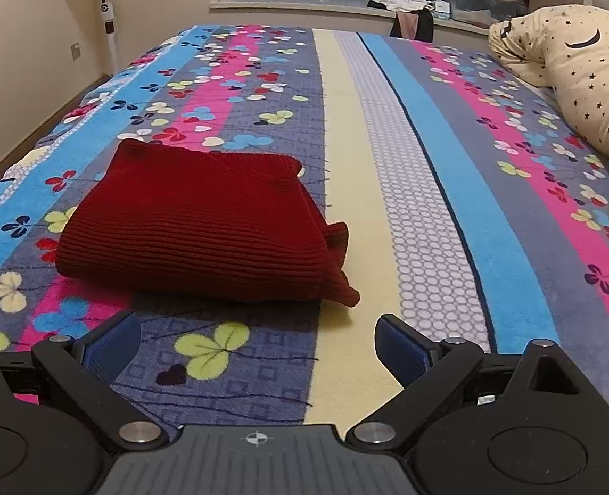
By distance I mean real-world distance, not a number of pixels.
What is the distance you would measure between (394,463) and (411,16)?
2313 mm

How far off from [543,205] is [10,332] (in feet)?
2.803

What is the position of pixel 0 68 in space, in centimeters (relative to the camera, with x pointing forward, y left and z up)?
(121.8, 128.9, 76.2)

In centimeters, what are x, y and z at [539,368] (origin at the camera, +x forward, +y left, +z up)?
(8.0, -5.7, -2.9)

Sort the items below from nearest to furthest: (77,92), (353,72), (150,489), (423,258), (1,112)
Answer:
(150,489) → (423,258) → (353,72) → (1,112) → (77,92)

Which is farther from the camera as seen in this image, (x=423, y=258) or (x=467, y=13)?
(x=467, y=13)

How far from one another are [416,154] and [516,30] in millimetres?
1113

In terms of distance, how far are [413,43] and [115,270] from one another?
1638 mm

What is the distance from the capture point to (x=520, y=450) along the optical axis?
0.052 m

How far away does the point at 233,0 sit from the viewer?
202.6 cm

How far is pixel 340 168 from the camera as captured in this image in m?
0.670

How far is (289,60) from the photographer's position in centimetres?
115.6

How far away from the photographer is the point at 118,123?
758 mm

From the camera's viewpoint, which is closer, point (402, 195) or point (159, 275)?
point (159, 275)

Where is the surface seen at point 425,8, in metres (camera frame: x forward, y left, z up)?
(1.898, -0.727, 1.325)

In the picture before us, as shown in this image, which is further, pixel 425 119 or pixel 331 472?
pixel 425 119

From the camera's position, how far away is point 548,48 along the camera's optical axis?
1082 mm

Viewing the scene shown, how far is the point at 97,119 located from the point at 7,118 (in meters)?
1.066

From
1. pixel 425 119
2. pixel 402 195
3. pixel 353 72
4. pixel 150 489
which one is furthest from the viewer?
pixel 353 72

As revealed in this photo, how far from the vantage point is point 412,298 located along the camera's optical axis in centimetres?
45.5

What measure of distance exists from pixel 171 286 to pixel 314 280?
0.146 meters

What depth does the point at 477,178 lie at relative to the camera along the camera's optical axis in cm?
69.3

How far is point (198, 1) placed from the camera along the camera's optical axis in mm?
1870
